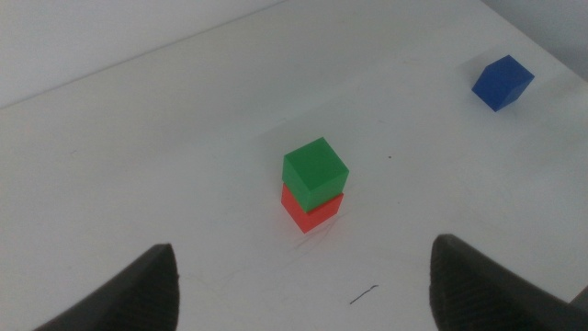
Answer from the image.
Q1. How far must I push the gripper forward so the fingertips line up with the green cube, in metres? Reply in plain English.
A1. 0.29 m in the pointing direction.

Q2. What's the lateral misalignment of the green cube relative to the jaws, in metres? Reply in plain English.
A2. From here, 0.02 m to the right.

